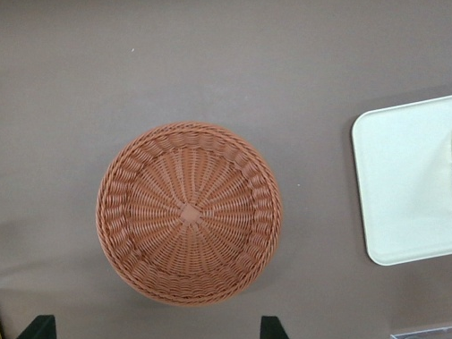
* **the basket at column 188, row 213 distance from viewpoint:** 58.4cm.
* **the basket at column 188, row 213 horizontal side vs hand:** Right.
